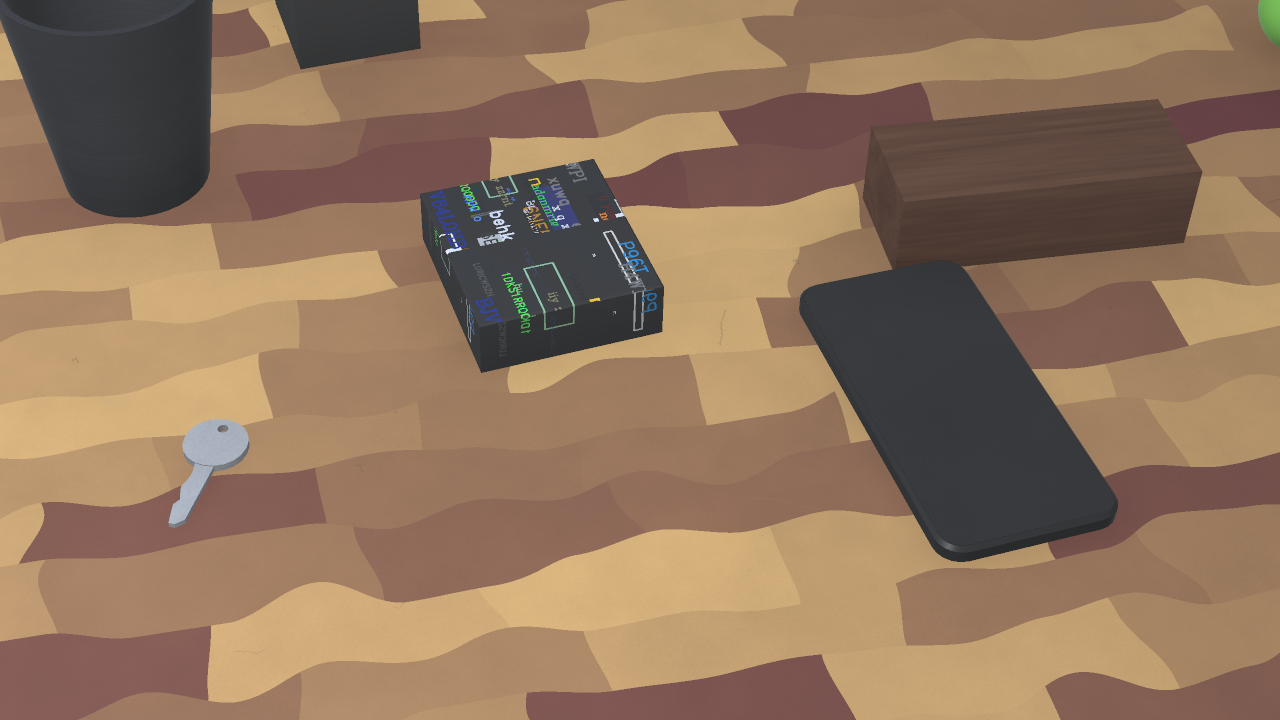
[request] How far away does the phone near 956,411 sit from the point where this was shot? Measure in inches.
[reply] 31 inches
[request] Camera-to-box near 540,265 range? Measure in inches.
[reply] 32 inches
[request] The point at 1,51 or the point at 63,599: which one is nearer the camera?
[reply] The point at 63,599
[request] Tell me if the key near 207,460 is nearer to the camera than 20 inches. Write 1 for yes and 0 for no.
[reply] 0
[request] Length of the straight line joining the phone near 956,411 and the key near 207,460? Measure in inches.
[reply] 11 inches
